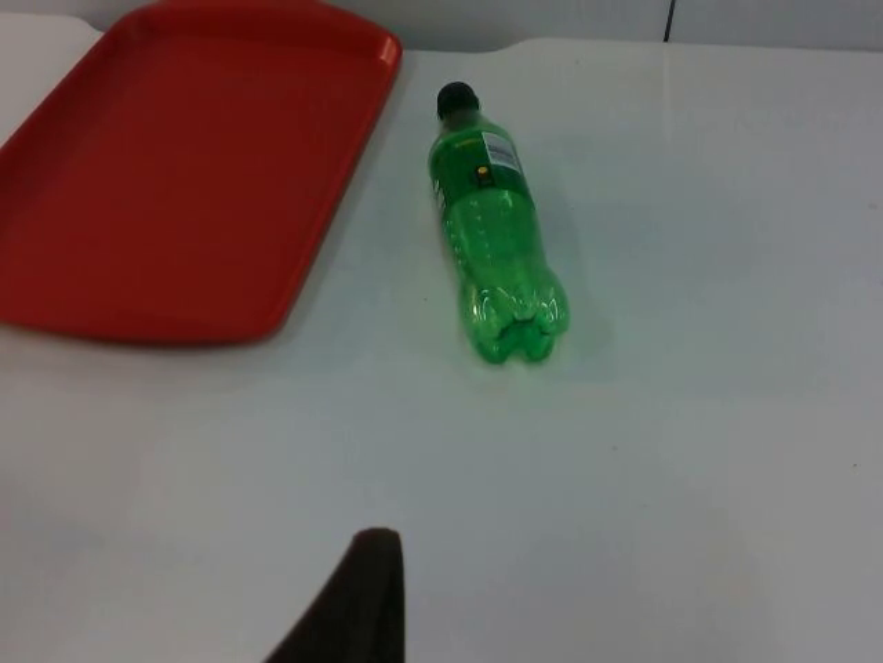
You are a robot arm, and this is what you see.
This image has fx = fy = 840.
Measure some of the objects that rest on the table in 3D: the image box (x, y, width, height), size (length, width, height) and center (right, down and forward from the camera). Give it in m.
green plastic bottle: [429, 83, 139, 280], [0.230, 0.057, 0.059], [0.023, -0.080, 0.542] m

